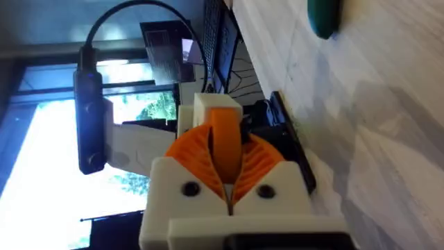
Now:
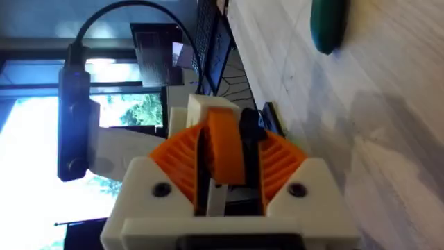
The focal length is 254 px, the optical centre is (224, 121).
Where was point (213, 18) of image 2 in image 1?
[219, 12]
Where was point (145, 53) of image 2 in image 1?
[156, 52]
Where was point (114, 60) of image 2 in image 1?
[126, 61]
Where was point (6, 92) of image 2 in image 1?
[28, 97]
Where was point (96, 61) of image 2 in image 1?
[110, 62]
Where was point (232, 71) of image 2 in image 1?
[243, 65]
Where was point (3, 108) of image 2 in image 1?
[26, 113]
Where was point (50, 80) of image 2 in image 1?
[66, 84]
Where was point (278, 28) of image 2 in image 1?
[280, 17]
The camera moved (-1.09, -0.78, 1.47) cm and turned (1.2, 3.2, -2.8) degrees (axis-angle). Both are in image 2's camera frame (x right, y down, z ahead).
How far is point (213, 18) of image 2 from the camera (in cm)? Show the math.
In image 1: (219, 12)
Lens distortion: small
Without the rotation = (219, 12) rotated by (-1.2, -3.2, 2.8) degrees = (210, 18)
Shift in x = 210 - 213 = -3 px, too small to triangulate
Depth: about 91.7 cm
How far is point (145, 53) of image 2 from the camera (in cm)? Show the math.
In image 1: (156, 52)
Lens distortion: small
Without the rotation = (156, 52) rotated by (-1.2, -3.2, 2.8) degrees = (144, 53)
Shift in x = 144 - 145 = -1 px, too small to triangulate
Depth: about 195.1 cm
